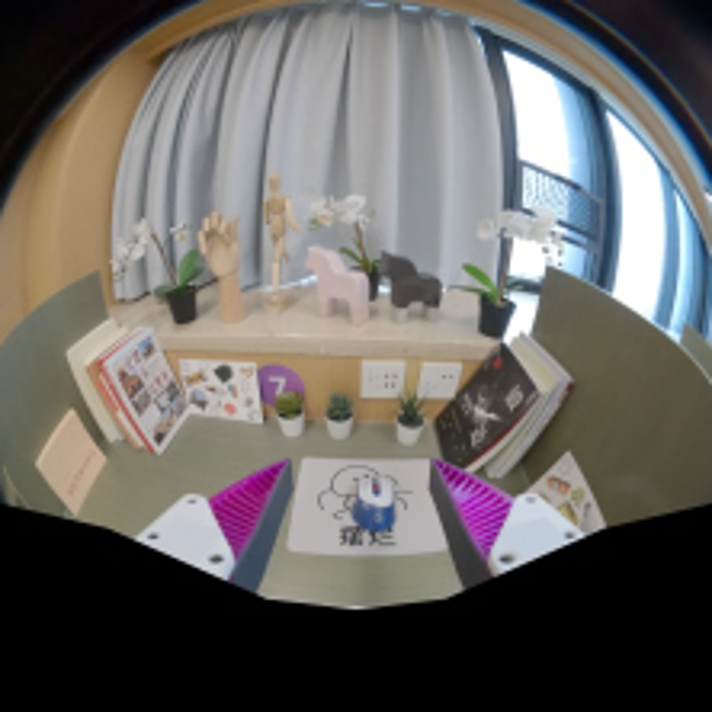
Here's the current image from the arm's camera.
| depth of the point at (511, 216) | 0.43 metres |
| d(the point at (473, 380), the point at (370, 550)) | 0.39 metres |
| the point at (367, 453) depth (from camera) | 0.55 metres |
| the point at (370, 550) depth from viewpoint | 0.36 metres |
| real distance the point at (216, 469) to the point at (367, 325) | 0.43 metres |
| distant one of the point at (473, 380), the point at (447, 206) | The point at (447, 206) |
